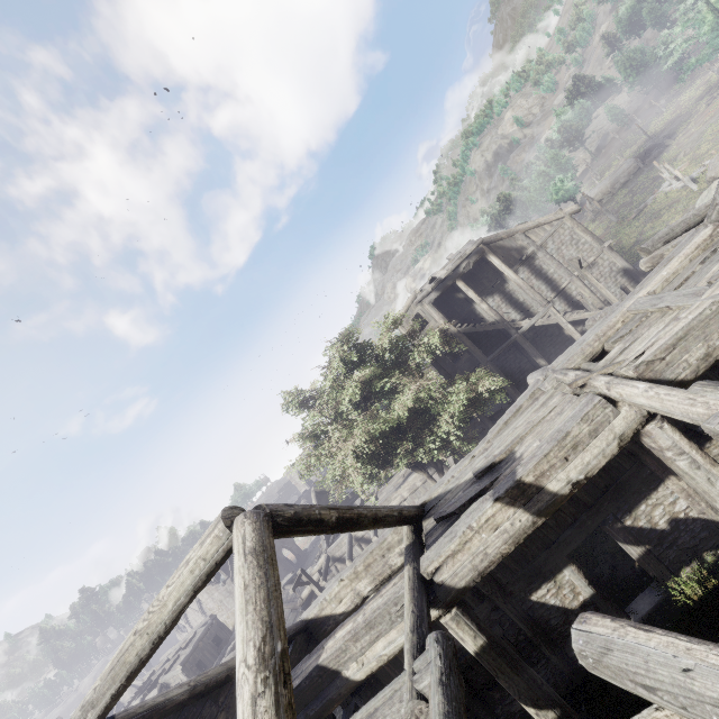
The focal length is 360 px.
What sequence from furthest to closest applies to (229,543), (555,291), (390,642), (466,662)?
(555,291) > (466,662) > (390,642) > (229,543)

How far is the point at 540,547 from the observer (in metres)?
8.74

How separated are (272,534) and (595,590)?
876 cm

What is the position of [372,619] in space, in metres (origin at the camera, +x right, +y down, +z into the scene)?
(0.24, 4.78, 6.61)

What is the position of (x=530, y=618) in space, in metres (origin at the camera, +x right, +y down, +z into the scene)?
(4.24, 6.40, 8.89)

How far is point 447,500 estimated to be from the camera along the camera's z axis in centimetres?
802

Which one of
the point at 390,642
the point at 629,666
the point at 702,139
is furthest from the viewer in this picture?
the point at 702,139

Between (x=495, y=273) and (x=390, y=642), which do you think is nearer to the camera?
(x=390, y=642)

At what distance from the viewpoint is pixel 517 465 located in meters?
6.69

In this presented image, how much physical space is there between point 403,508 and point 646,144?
6986cm

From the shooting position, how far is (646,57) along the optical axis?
6944cm

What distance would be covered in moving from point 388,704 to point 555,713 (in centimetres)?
401

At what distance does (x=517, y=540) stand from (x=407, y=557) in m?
2.21

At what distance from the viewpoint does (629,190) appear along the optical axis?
44.8 metres

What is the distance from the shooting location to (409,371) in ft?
55.9

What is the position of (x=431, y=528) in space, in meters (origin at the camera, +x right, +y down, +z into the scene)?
(1.53, 3.58, 7.61)

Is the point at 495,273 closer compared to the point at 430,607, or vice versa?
the point at 430,607

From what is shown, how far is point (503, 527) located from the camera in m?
6.16

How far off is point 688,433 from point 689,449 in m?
3.19

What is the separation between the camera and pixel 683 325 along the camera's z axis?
5.64 meters

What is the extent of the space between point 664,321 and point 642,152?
60.0m

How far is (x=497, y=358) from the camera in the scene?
2333 cm
